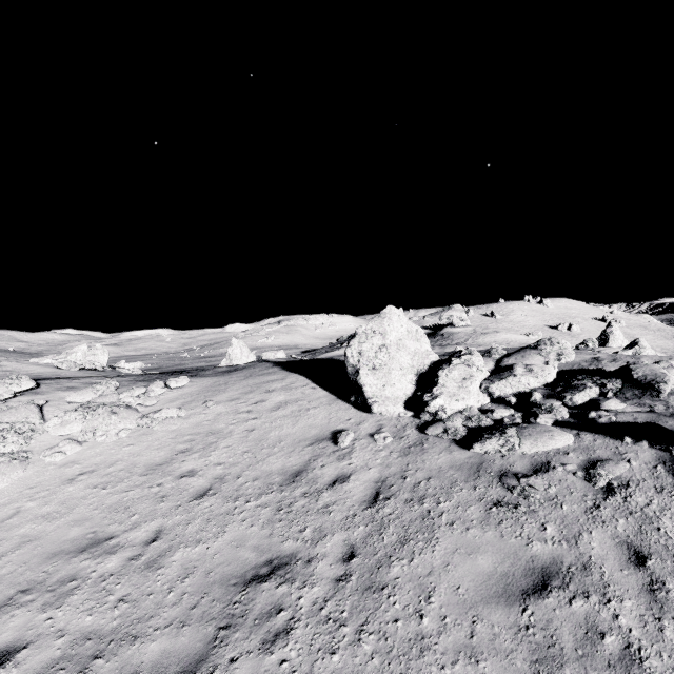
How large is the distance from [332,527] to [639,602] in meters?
4.48

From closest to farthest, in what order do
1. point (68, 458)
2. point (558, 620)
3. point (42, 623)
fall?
point (558, 620), point (42, 623), point (68, 458)

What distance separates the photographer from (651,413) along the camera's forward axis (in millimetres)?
7547

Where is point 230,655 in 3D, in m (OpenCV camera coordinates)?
(-1.44, 4.29, 4.54)

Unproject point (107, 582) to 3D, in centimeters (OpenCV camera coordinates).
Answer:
(-409, 439, 602)

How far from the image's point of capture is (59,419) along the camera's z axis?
1177cm

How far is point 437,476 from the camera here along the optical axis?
23.6 ft

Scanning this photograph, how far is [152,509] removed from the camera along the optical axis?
7738mm

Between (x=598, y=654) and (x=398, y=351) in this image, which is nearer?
(x=598, y=654)

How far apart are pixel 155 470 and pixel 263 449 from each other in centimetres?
294

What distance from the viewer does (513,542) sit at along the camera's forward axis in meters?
5.28

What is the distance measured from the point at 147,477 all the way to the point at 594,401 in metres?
11.5

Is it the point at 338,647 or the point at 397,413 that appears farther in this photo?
the point at 397,413

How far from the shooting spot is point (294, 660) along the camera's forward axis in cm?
436

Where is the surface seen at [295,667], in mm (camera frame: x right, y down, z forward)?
(-528, 4194, 4281)

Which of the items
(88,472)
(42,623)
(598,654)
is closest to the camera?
(598,654)

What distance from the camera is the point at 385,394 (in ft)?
34.8

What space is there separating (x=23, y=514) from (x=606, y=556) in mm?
11771

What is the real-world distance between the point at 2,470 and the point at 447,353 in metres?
16.7

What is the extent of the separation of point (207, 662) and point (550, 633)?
14.4 feet

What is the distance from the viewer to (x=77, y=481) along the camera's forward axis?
905 centimetres

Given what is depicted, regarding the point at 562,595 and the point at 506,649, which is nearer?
the point at 506,649

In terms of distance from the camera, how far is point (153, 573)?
240 inches
